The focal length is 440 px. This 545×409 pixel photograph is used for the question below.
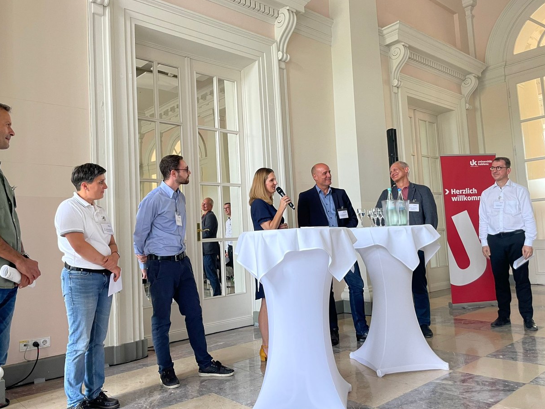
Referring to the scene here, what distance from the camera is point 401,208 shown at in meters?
3.19

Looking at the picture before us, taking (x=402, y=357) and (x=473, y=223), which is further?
(x=473, y=223)

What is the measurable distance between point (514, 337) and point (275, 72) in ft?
11.2

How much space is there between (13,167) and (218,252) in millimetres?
2032

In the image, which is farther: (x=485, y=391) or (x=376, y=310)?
(x=376, y=310)

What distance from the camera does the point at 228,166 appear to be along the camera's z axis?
4.68 m

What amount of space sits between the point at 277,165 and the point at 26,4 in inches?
102

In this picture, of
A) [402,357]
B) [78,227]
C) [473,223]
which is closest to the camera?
[78,227]

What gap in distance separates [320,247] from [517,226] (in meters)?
2.76

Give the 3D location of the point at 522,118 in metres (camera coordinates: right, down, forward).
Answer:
(4.11, -1.41, 7.33)

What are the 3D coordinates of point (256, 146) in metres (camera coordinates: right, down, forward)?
(-0.17, -0.62, 4.72)

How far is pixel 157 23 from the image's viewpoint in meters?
3.90

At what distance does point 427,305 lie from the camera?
400cm

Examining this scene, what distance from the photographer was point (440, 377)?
271 centimetres

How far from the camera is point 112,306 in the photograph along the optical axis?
3.41 meters

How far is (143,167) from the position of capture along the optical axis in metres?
4.01

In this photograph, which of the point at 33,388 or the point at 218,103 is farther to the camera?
the point at 218,103

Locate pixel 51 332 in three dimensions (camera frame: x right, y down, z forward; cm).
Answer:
(-156, 90, 307)

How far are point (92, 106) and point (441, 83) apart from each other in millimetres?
5720

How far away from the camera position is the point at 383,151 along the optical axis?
18.5ft

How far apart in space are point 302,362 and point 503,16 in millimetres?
7586

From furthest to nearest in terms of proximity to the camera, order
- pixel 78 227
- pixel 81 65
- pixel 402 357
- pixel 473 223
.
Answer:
pixel 473 223 → pixel 81 65 → pixel 402 357 → pixel 78 227

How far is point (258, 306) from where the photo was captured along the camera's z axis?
15.1 ft
